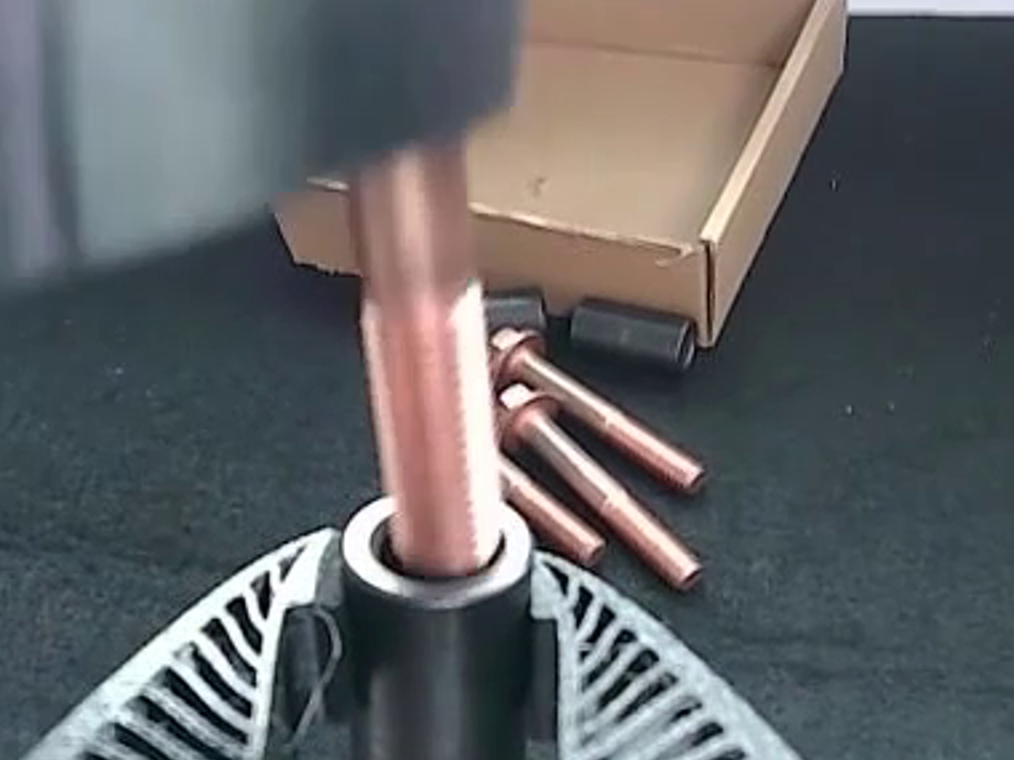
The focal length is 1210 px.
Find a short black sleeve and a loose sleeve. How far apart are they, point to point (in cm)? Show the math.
Short black sleeve: pixel (436, 740), depth ≈ 12.3 cm
Loose sleeve: pixel (628, 332), depth ≈ 37.5 cm
Difference in the image plane ≈ 7.6 cm
Depth difference = 37.5 - 12.3 = 25.2 cm
Distance = √(difference in the image plane² + depth difference²) = √(7.6² + 25.2²) = 26.3 cm
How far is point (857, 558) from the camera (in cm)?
32.3
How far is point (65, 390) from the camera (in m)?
0.42
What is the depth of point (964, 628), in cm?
30.1
